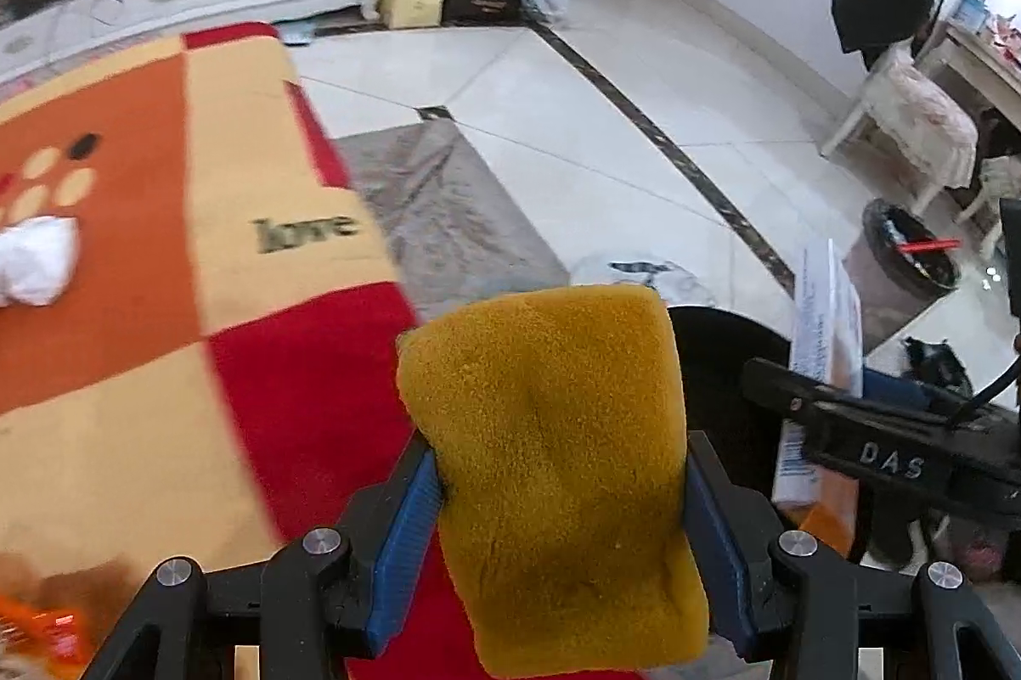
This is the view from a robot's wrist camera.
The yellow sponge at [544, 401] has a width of 52 mm.
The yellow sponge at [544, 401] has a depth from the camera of 108 mm.
